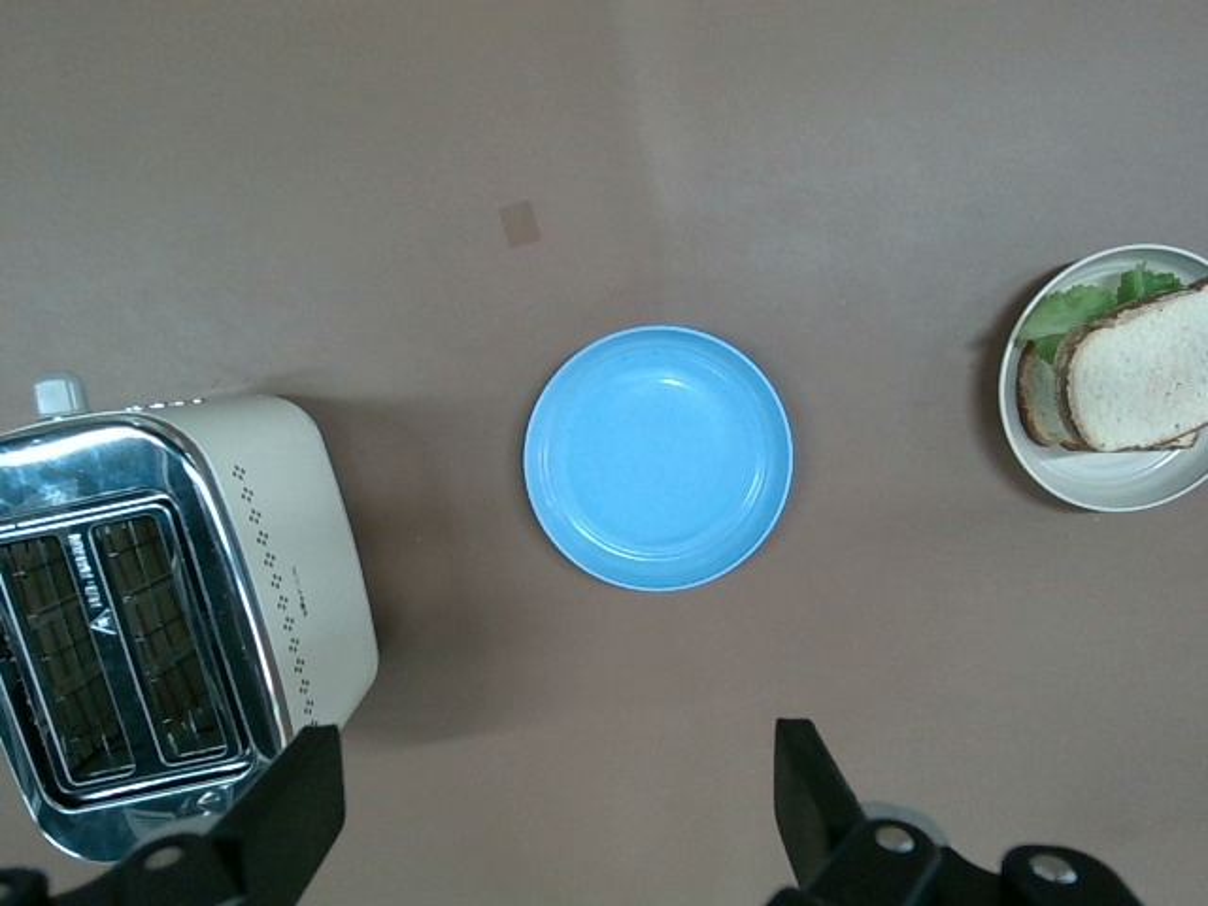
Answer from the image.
<question>how wide would u say the blue plate near [657, 461] is</question>
<answer>0.202 m</answer>
<question>How far would I have to move to get from the cream toaster near [284, 569] to the beige plate near [1112, 495] in a straight line?</question>
<answer>0.598 m</answer>
<question>how far between the blue plate near [657, 461] and the sandwich near [1144, 369]</question>
<answer>0.354 m</answer>
<question>Which is closer to where the photo was taken from, the sandwich or the cream toaster?</question>
<answer>the cream toaster</answer>
